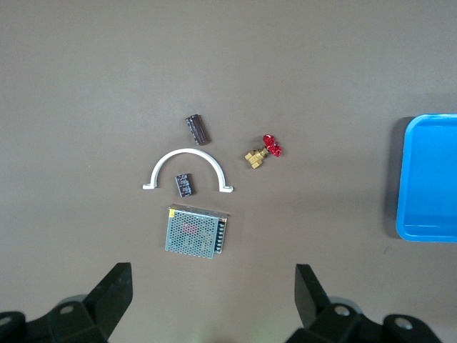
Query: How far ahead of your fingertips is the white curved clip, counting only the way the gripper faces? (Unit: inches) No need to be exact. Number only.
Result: 17
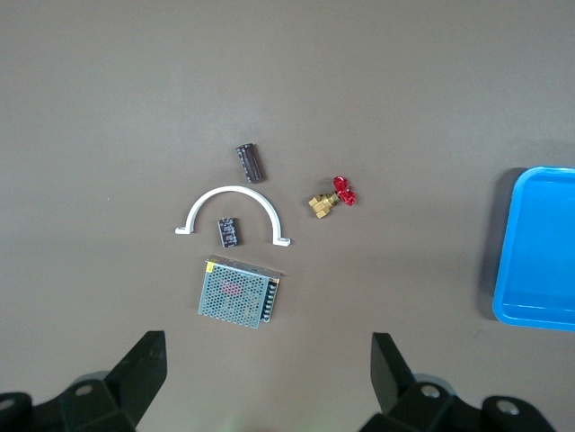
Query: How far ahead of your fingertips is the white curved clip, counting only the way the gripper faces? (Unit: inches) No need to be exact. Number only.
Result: 17
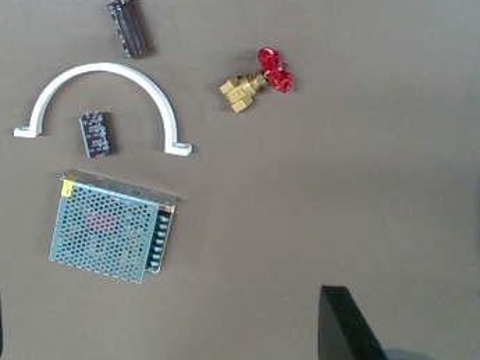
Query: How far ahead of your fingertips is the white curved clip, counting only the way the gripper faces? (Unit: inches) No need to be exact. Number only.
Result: 17
